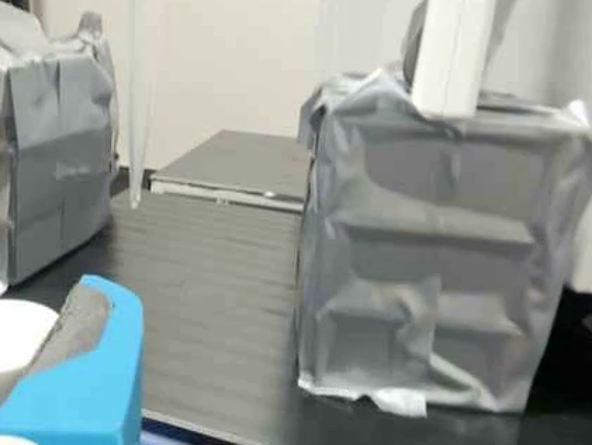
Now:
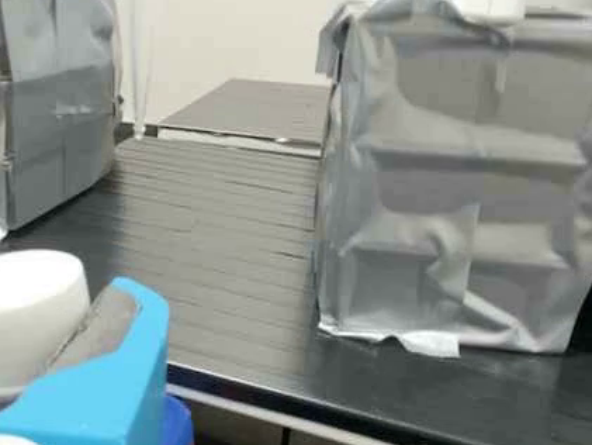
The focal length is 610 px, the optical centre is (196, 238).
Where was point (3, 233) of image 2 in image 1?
[4, 287]
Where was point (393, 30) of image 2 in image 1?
[361, 122]
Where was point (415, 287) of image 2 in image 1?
[385, 349]
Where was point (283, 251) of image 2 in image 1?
[267, 308]
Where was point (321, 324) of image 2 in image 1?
[300, 381]
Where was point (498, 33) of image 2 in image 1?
[452, 127]
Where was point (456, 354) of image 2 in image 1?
[423, 412]
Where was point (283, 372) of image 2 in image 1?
[265, 428]
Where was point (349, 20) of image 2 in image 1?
[325, 108]
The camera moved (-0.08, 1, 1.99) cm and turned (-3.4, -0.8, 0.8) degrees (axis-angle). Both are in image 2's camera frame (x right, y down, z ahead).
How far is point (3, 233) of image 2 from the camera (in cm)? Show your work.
In image 1: (4, 287)
Lens distortion: small
Without the rotation = (4, 287) rotated by (3.4, 0.8, -0.8) degrees = (14, 253)
Shift in y = 253 − 233 = 20 px
Pixels from centre = 253 − 238 = 15 px
Depth = (focal length × move down − pixels from centre × move ahead) ÷ shift = (610 × 1 − 15 × 1.99) ÷ 20 = (610 − 29.85) ÷ 20 = 580.15 ÷ 20 = 29.0 cm
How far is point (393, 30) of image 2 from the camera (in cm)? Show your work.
In image 1: (361, 122)
Lens distortion: small
Without the rotation = (361, 122) rotated by (3.4, 0.8, -0.8) degrees = (371, 81)
Shift in y = 81 − 30 = 51 px
Pixels from centre = 81 − 238 = -157 px
Depth = (focal length × move down − pixels from centre × move ahead) ÷ shift = (610 × 1 − (-157) × 1.99) ÷ 51 = (610 − (-312.43)) ÷ 51 = 922.43 ÷ 51 = 18.1 cm
